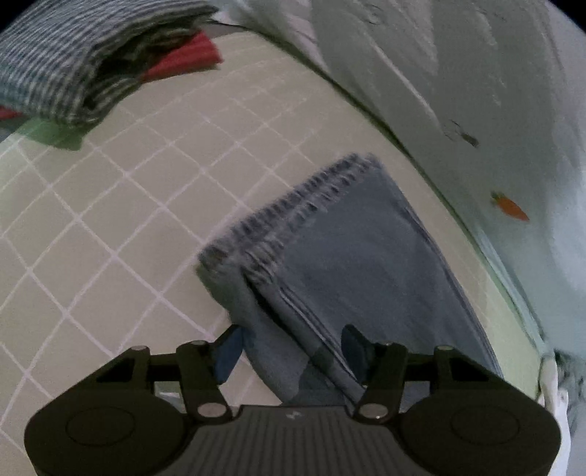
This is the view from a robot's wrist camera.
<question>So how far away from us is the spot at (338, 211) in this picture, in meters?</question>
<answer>~0.230 meters</answer>
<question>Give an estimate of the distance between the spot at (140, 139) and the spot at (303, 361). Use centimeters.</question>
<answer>~20.4 centimeters</answer>
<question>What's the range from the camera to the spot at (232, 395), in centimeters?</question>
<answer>~14.7 centimeters</answer>
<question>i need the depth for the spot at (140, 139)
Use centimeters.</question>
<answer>~17.2 centimeters</answer>
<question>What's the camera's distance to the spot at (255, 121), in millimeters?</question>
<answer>~238 millimeters</answer>
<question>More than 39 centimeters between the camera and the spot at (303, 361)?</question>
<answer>no</answer>
